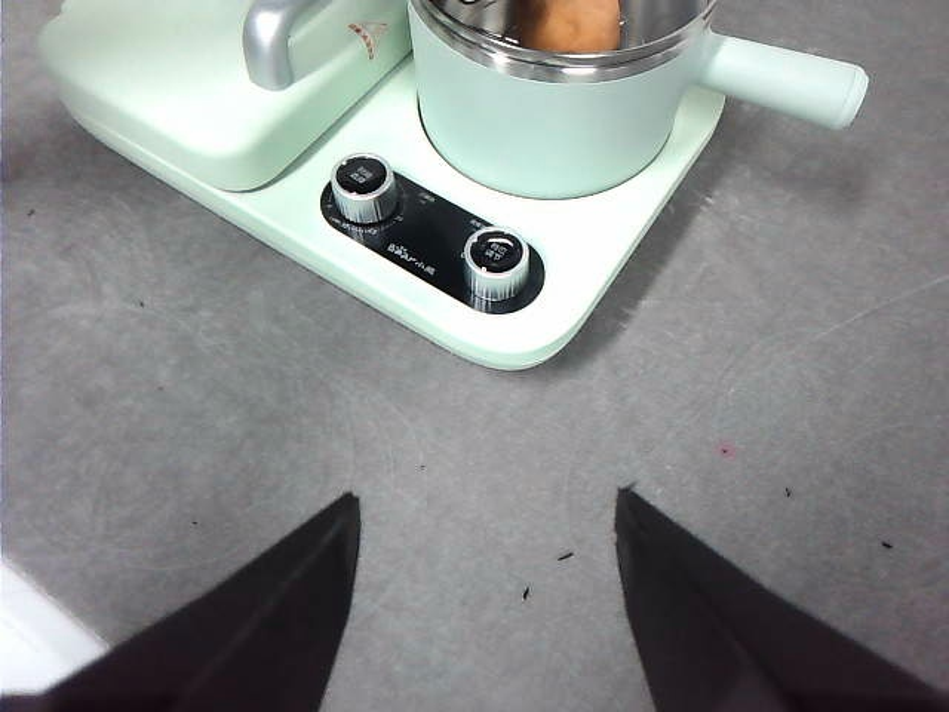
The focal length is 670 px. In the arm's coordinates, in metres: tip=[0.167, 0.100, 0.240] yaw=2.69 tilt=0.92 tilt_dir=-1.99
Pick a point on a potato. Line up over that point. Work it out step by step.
Potato: pixel (567, 24)
Where the gripper would land: (501, 666)
Error right in the picture ≈ 0.034 m
Error up in the picture ≈ 0.270 m
Picture right, in the arm's axes = (cos(yaw), sin(yaw)) = (cos(2.69), sin(2.69)) = (-0.900, 0.436)
Picture up, in the arm's axes = (-sin(yaw), cos(yaw)) = (-0.436, -0.900)
Move = error right × picture right + error up × picture up = 0.034 × (-0.900, 0.436) + 0.270 × (-0.436, -0.900) = (-0.148, -0.228) m
Target = tip + move = (0.167, 0.100) + (-0.148, -0.228) = (0.019, -0.128) m
Distance to move = √((-0.148)² + (-0.228)²) = 0.272 m
Already lined up (within 0.02 m)? 0.272 ≥ 0.02, so no
